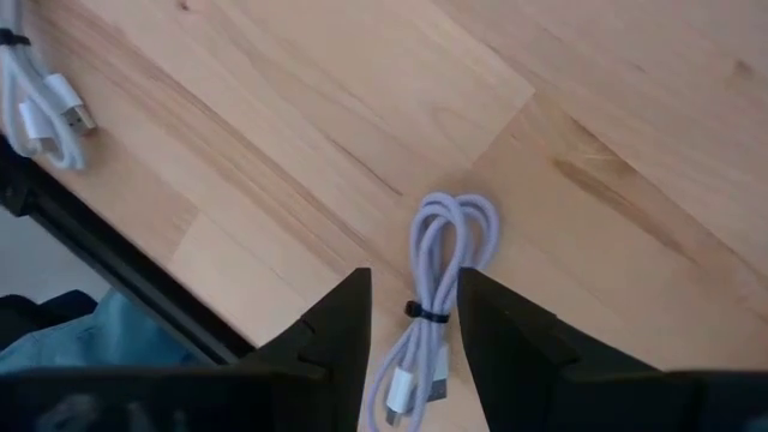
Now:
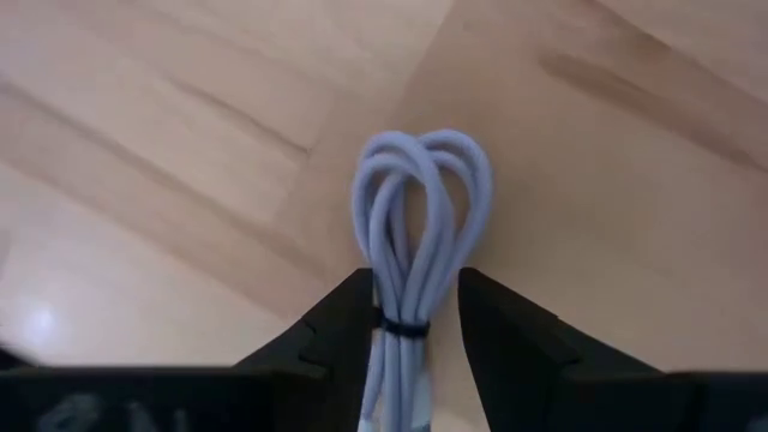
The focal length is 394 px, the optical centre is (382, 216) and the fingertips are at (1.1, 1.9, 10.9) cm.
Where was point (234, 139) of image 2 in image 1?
[355, 178]
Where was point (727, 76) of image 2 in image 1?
[673, 196]
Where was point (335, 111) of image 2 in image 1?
[423, 173]
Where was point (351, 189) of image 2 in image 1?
[412, 223]
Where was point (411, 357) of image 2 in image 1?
[437, 335]
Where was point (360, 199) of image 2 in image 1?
[416, 231]
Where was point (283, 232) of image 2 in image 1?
[375, 241]
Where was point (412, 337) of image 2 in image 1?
[439, 322]
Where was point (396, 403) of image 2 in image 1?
[426, 365]
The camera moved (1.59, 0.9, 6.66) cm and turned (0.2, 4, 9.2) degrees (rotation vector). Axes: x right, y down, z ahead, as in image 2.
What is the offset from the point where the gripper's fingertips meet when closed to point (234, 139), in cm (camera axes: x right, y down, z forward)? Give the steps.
Same point in image 1: (355, 178)
Lens distortion: small
Corrected for the turn = (355, 178) rotated by (-0.2, -4, -9.2) degrees = (322, 186)
Parallax in x = 322 - 234 = 88 px
Pixels from centre = 322 - 382 = -60 px
Depth = (focal length * move right - pixels from centre * move ahead) / parallax = (394 * 1.59 - (-60) * 6.66) / 88 = (626.46 - (-399.6)) / 88 = 1026.06 / 88 = 11.7 cm
Right of the camera = (x - centre x) * depth / focal length = (234 - 382) * 11.7 / 394 = -4.4 cm
Down from the camera = (y - centre y) * depth / focal length = (139 - 216) * 11.7 / 394 = -2.3 cm
From the fingertips = (right, down, depth) - fingertips = (-4.4, -2.3, 11.7) - (1.1, 1.9, 10.9) = (-5.5, -4.2, 0.8) cm
Would the fingertips close on that exact spot? no
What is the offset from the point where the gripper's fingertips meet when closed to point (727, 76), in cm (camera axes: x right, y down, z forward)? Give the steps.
Same point in image 1: (673, 196)
Lens distortion: small
Corrected for the turn = (673, 196) rotated by (-0.2, -4, -9.2) degrees = (626, 156)
Parallax in x = 626 - 727 = -101 px
Pixels from centre = 626 - 382 = 244 px
Depth = (focal length * move right - pixels from centre * move ahead) / parallax = (394 * 1.59 - 244 * 6.66) / (-101) = (626.46 - 1625.04) / (-101) = -998.58 / (-101) = 9.9 cm
Right of the camera: about 8.8 cm
Down from the camera: about -3.6 cm
From the fingertips = (right, down, depth) - fingertips = (8.8, -3.6, 9.9) - (1.1, 1.9, 10.9) = (7.7, -5.5, -1.0) cm
Would the fingertips close on that exact spot? no
